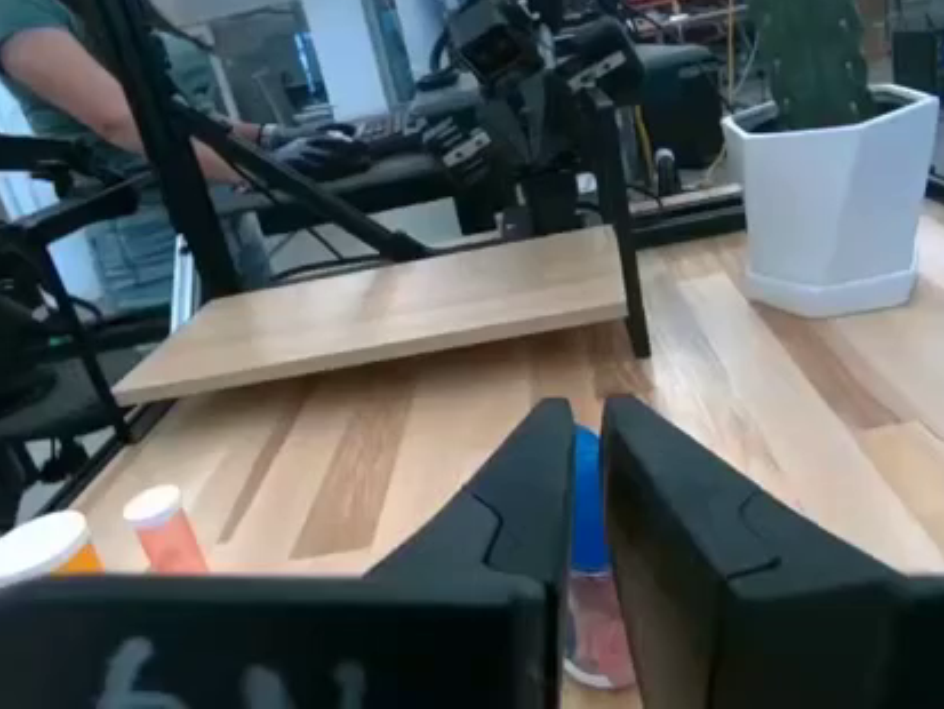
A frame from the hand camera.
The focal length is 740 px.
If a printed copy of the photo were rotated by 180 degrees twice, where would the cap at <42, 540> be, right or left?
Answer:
Left
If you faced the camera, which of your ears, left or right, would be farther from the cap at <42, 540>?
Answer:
Left
